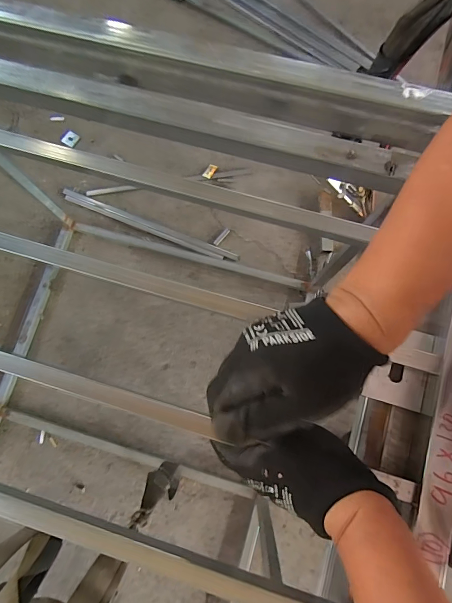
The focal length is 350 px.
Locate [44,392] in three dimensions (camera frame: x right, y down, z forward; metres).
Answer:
(-0.656, 0.331, 1.260)

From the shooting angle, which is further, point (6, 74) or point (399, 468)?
point (6, 74)

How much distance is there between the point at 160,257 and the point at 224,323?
36.6 centimetres

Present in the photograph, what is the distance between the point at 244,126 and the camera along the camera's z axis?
49.4 centimetres

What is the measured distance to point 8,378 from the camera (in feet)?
4.103

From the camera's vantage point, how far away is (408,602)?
0.208m

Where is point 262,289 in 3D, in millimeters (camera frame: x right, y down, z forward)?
(135, -44, 1300)

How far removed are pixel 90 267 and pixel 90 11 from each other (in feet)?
5.555

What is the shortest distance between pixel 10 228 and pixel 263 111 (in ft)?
4.297

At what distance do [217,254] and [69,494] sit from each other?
989 millimetres

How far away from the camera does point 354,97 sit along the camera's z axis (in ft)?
1.186

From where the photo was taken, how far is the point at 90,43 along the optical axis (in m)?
0.393

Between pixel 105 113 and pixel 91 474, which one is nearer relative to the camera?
pixel 105 113

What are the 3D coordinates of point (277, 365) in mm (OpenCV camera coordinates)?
(35, 43, 235)

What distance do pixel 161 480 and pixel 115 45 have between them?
2.987 feet

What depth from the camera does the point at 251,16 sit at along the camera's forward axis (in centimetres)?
152.7

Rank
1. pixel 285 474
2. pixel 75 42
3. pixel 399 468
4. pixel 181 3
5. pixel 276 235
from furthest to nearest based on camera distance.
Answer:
pixel 181 3 → pixel 276 235 → pixel 75 42 → pixel 399 468 → pixel 285 474

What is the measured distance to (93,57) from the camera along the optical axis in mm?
411

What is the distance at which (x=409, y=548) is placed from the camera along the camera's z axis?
23.3 cm

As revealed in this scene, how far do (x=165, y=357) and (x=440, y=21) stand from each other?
111.5 centimetres

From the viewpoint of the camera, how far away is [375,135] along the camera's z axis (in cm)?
40.5

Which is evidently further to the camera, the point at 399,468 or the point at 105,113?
the point at 105,113

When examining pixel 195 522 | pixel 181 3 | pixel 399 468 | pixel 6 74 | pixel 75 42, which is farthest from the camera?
pixel 181 3
